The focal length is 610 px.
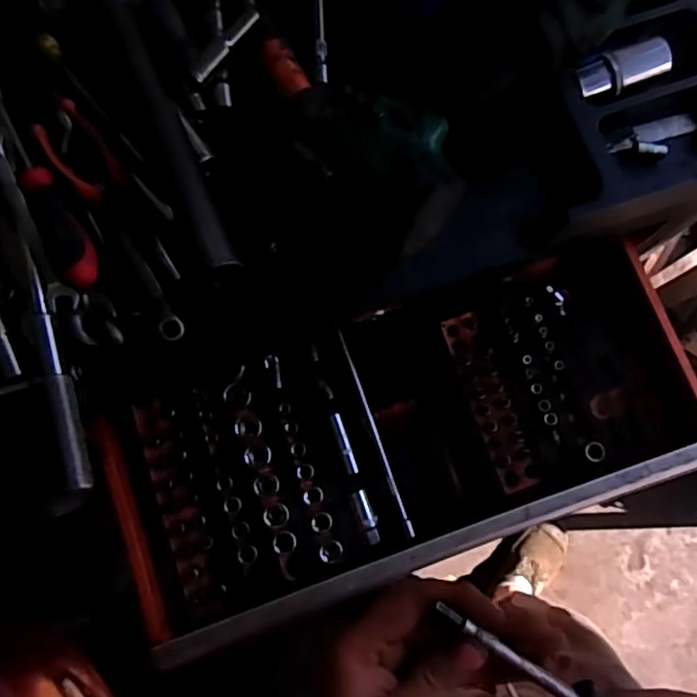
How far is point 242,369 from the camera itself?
64.3 centimetres

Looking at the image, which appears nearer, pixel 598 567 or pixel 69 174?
pixel 69 174

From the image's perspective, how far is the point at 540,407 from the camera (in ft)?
2.048

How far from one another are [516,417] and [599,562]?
785mm

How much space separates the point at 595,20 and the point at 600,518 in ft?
3.453

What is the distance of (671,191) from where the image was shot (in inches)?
18.94

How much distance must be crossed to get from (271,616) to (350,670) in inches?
12.43

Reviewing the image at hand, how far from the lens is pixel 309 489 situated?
624 mm

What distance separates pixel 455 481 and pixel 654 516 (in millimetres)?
822

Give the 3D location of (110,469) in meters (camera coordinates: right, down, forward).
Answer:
(-0.236, 0.119, 0.615)

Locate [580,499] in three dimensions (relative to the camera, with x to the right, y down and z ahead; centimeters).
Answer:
(22.4, 14.6, 59.4)

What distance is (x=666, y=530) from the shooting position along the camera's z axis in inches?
49.31

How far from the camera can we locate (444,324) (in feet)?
2.124

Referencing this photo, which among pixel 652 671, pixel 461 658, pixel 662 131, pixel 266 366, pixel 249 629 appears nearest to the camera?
pixel 461 658

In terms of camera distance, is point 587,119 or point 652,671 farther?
point 652,671

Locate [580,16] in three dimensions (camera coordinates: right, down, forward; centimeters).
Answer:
(16.2, -23.2, 42.0)

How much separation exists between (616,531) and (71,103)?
1.226 m

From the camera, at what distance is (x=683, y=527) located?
1249 mm

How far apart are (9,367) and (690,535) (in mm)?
1274

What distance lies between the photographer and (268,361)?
0.650 metres

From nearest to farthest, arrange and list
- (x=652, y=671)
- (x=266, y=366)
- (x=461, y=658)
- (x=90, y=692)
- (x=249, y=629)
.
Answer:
(x=461, y=658)
(x=249, y=629)
(x=266, y=366)
(x=90, y=692)
(x=652, y=671)

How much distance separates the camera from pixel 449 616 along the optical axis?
0.295 metres

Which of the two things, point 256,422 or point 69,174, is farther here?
point 256,422
